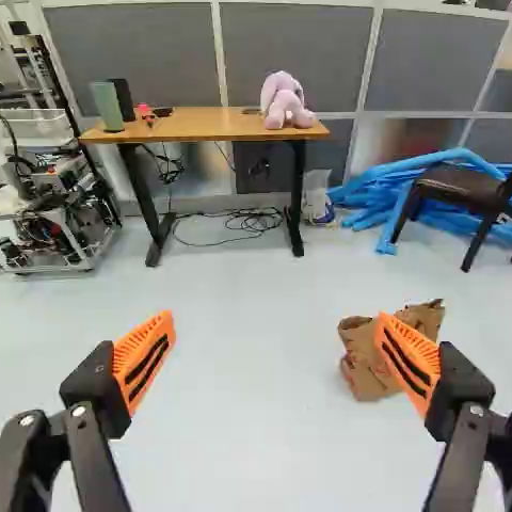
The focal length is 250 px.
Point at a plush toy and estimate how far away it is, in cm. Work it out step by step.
Position in the image: (283, 104)
Edge pixels: (286, 72), (288, 119)
Span in pixels = sqrt((288 - 286)^2 + (119 - 72)^2) = 47 px
True span ≈ 22.5 cm
Depth = focal length * true span / span in pixels = 250 * 22.5 / 47 = 119.7 cm
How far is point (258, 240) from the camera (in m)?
1.699
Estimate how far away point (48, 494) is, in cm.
9.4
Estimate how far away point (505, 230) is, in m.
1.633
